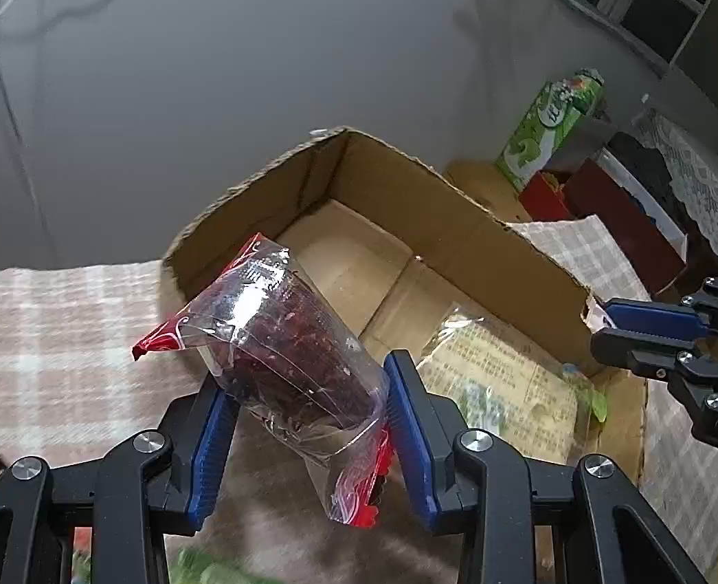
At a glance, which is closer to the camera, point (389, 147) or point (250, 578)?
point (250, 578)

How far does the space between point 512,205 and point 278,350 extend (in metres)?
0.864

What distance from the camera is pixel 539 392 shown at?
0.707ft

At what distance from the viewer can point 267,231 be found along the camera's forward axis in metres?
0.243

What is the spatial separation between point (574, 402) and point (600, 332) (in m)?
0.067

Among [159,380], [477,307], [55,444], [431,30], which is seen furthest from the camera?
[431,30]

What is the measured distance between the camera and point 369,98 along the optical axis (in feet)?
2.120

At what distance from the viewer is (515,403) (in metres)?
0.206

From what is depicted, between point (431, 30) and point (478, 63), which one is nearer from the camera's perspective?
point (431, 30)

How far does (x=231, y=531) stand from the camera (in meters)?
0.163

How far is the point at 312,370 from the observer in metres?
0.091

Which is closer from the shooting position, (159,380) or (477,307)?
(159,380)

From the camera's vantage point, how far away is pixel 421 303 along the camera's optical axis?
0.273m

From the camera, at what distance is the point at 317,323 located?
99 mm

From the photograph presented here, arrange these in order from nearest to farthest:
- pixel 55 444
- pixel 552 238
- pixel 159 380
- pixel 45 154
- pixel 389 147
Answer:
1. pixel 55 444
2. pixel 159 380
3. pixel 389 147
4. pixel 552 238
5. pixel 45 154

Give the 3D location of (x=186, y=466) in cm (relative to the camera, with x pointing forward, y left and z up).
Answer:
(6.8, 3.0, -3.2)

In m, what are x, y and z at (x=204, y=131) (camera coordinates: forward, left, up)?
(0.577, 0.233, 0.243)

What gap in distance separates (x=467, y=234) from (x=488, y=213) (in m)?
0.021

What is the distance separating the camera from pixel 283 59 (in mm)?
528

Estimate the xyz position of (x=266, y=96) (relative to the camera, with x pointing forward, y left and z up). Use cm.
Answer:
(57.0, 13.5, 29.0)

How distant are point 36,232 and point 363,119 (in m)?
0.624

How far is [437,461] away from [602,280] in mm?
385

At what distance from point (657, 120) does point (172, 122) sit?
126.9 centimetres
